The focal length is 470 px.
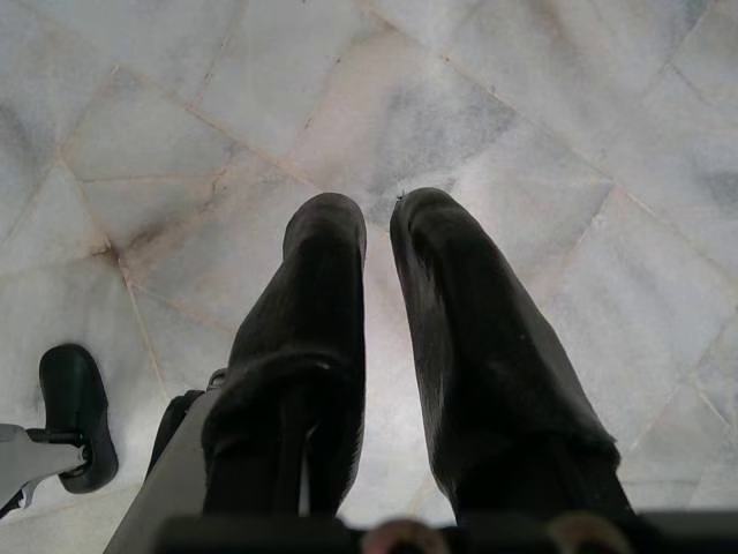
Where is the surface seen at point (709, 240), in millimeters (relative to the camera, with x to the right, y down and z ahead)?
(531, -48, 710)

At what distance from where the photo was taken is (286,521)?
63 mm

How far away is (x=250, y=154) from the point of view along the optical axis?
63.2cm

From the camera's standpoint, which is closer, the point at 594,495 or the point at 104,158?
the point at 594,495

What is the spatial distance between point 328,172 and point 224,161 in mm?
141

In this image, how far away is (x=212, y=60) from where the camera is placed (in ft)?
2.04

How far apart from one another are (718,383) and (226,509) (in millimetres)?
884

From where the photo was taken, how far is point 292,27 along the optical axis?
63.0 cm

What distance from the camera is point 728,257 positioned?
0.71 meters

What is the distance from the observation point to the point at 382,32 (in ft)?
2.11

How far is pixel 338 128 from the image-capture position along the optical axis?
2.105ft

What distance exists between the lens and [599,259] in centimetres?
69.4

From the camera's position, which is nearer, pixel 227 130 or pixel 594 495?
pixel 594 495

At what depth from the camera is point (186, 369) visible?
2.081ft

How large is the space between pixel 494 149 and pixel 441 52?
6.12 inches

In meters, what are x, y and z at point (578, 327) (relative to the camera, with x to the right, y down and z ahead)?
(0.320, 0.084, 0.697)

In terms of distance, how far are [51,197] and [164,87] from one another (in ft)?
0.69

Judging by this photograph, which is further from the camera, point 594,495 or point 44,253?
point 44,253

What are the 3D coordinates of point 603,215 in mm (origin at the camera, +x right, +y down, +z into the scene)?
(355, -85, 691)

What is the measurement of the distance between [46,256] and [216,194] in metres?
0.24

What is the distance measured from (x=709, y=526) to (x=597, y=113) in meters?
0.74
